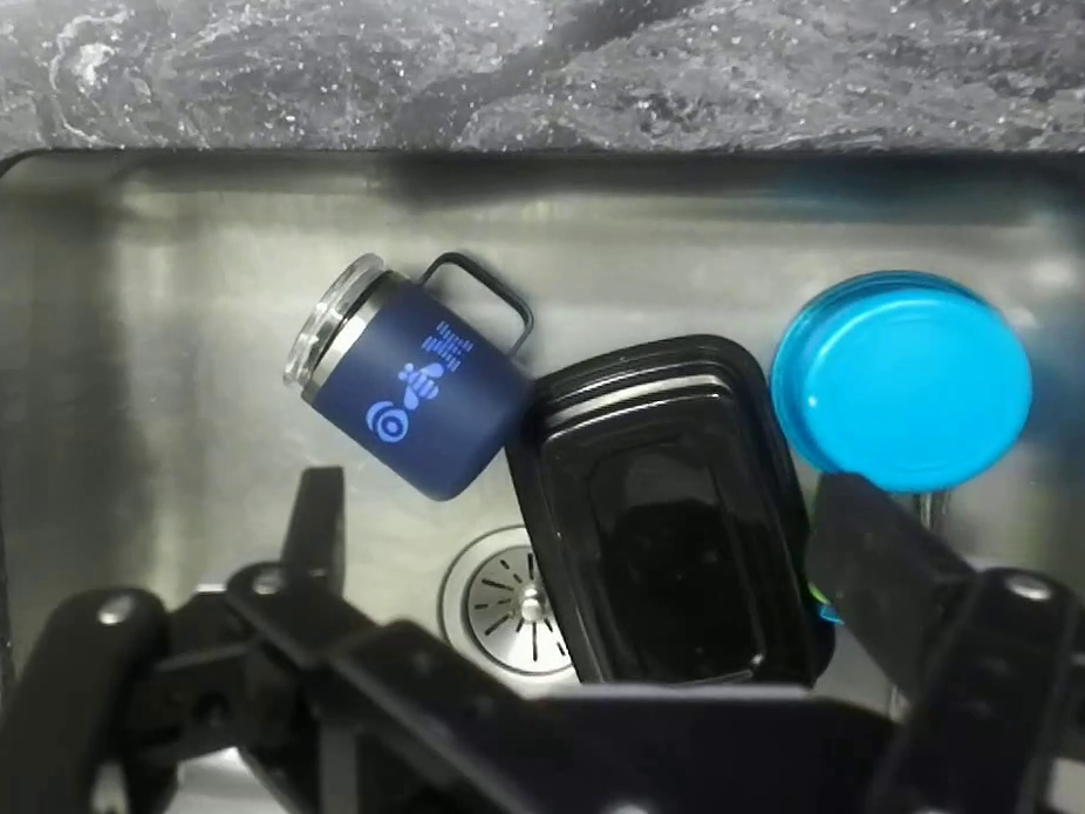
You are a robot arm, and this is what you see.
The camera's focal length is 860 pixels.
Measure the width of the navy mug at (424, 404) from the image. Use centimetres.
12.1 centimetres

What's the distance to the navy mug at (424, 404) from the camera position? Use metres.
0.435 metres

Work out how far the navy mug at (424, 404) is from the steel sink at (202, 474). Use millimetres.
194 millimetres

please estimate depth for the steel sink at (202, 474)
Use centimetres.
55.7 centimetres

